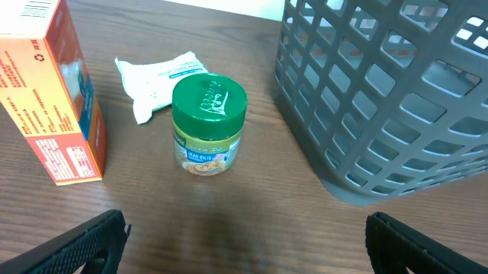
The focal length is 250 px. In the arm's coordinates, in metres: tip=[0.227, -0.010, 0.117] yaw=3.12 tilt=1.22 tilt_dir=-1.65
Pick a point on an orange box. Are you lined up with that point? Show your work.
Orange box: at (48, 98)
Spot straight below the gripper: below the picture
Offset right in the picture ~ -0.126 m
Offset up in the picture ~ 0.086 m
Picture right, in the arm's axes = (cos(yaw), sin(yaw)) = (cos(3.12), sin(3.12)) = (-1.000, 0.022)
Picture up, in the arm's axes = (-sin(yaw), cos(yaw)) = (-0.022, -1.000)
Move = offset right * picture right + offset up * picture up = -0.126 * (-1.000, 0.022) + 0.086 * (-0.022, -1.000) = (0.124, -0.089) m
Target = tip + move = (0.227, -0.010) + (0.124, -0.089) = (0.351, -0.099) m
Length of the move = sqrt(0.124**2 + (-0.089)**2) = 0.153 m
Lined up (within 0.02 m)? 0.153 >= 0.02, so no
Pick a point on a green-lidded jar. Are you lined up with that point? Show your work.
Green-lidded jar: at (209, 95)
Spot straight below the gripper: below the picture
Offset right in the picture ~ -0.024 m
Offset up in the picture ~ 0.133 m
Picture right, in the arm's axes = (cos(yaw), sin(yaw)) = (cos(3.12), sin(3.12)) = (-1.000, 0.022)
Picture up, in the arm's axes = (-sin(yaw), cos(yaw)) = (-0.022, -1.000)
Move = offset right * picture right + offset up * picture up = -0.024 * (-1.000, 0.022) + 0.133 * (-0.022, -1.000) = (0.021, -0.134) m
Target = tip + move = (0.227, -0.010) + (0.021, -0.134) = (0.248, -0.144) m
Length of the move = sqrt(0.021**2 + (-0.134)**2) = 0.136 m
Lined up (within 0.02 m)? 0.136 >= 0.02, so no
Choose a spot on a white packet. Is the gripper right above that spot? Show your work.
White packet: at (149, 80)
Spot straight below the gripper: below the picture
Offset right in the picture ~ -0.098 m
Offset up in the picture ~ 0.205 m
Picture right, in the arm's axes = (cos(yaw), sin(yaw)) = (cos(3.12), sin(3.12)) = (-1.000, 0.022)
Picture up, in the arm's axes = (-sin(yaw), cos(yaw)) = (-0.022, -1.000)
Move = offset right * picture right + offset up * picture up = -0.098 * (-1.000, 0.022) + 0.205 * (-0.022, -1.000) = (0.093, -0.207) m
Target = tip + move = (0.227, -0.010) + (0.093, -0.207) = (0.320, -0.217) m
Length of the move = sqrt(0.093**2 + (-0.207)**2) = 0.227 m
Lined up (within 0.02 m)? 0.227 >= 0.02, so no
